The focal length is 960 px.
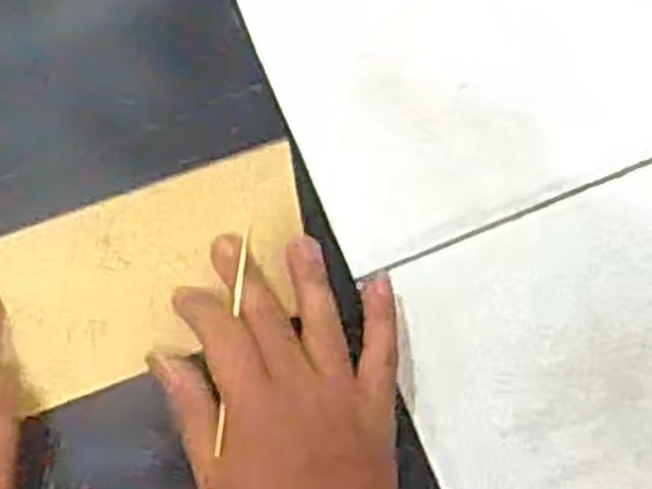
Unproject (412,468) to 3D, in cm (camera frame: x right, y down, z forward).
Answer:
(4.2, 11.2, 49.5)

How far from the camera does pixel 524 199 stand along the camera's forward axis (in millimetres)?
526

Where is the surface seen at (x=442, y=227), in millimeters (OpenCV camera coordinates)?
(60, -9, 521)

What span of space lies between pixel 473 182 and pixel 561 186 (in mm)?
45

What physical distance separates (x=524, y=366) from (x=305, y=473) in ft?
0.478

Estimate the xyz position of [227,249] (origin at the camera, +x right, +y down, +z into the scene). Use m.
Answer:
(-0.048, 0.002, 0.467)

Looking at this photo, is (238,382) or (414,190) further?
(414,190)

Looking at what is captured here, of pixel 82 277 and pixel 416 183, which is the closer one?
pixel 82 277

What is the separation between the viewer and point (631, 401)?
0.528m

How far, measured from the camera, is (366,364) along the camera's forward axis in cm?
45.7

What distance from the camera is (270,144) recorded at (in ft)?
1.585

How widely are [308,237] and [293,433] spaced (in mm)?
101

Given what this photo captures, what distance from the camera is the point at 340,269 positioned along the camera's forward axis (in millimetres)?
494

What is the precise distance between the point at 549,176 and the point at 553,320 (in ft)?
0.248

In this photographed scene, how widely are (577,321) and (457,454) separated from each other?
93 millimetres

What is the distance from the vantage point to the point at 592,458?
1.718 feet

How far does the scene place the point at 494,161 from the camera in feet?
1.721

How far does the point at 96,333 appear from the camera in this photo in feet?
1.500

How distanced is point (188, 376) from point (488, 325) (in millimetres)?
159

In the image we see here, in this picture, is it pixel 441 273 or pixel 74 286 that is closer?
pixel 74 286

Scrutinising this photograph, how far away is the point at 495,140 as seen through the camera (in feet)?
1.721
